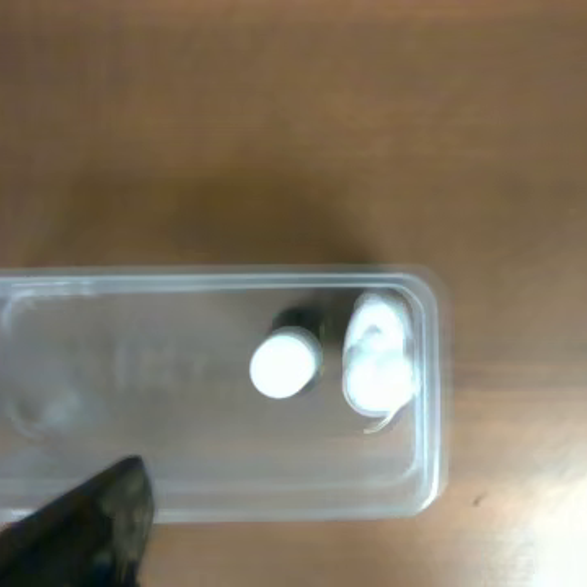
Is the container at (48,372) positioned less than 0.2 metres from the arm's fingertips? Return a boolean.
False

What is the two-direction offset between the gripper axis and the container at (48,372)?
Left by 0.239 metres, down by 0.142 metres

